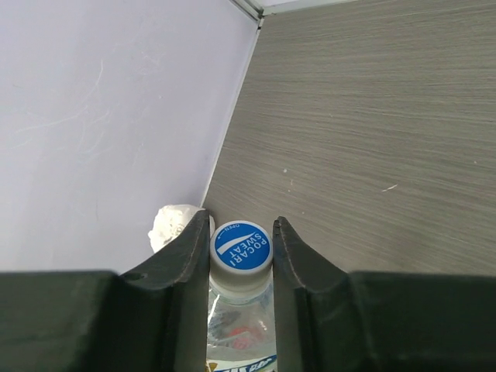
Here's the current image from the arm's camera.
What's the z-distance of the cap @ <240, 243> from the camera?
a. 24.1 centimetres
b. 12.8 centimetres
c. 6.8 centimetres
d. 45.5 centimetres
b.
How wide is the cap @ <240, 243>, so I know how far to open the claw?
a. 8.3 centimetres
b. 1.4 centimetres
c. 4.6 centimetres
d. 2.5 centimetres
d.
